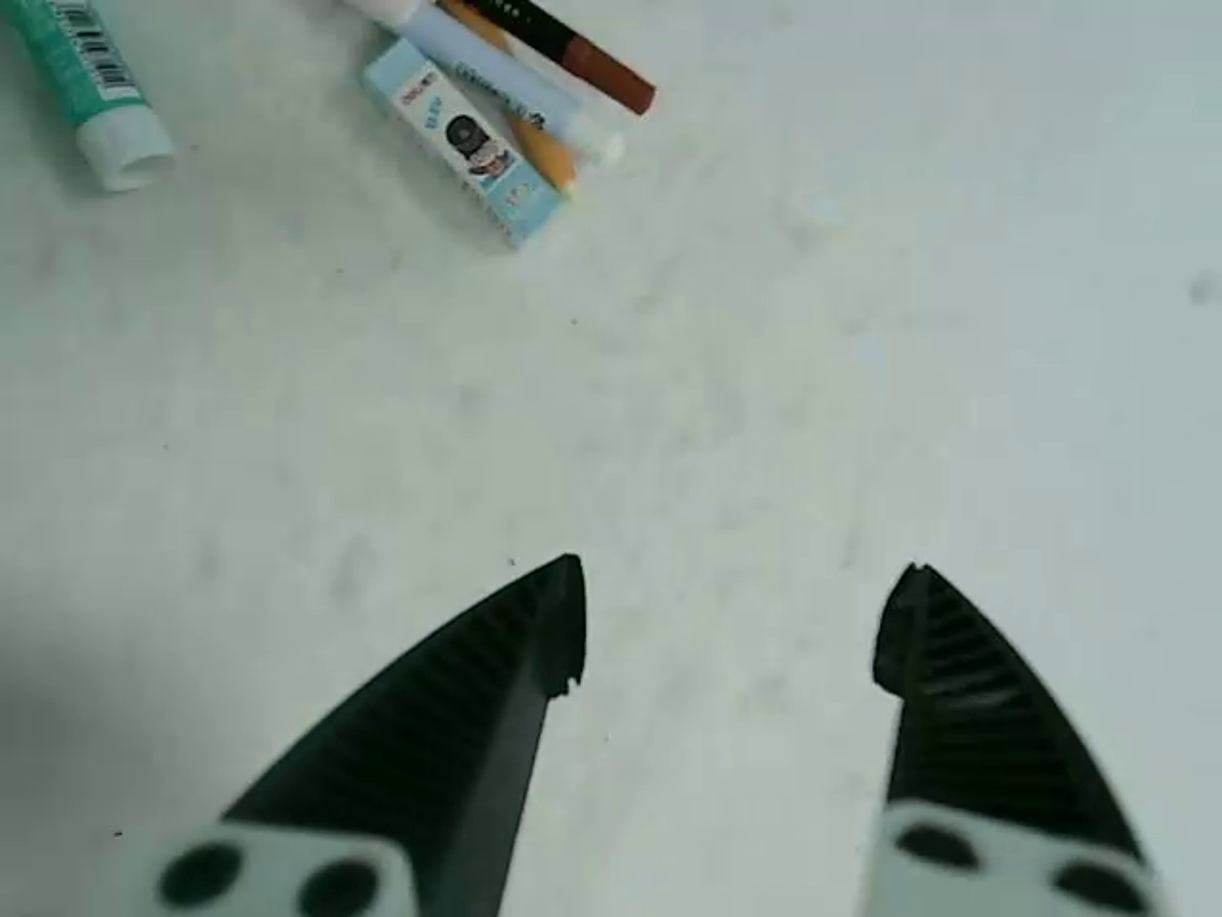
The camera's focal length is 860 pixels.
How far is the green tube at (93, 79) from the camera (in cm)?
20.0
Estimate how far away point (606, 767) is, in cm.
27.4
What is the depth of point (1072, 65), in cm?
31.8
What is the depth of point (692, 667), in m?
0.282
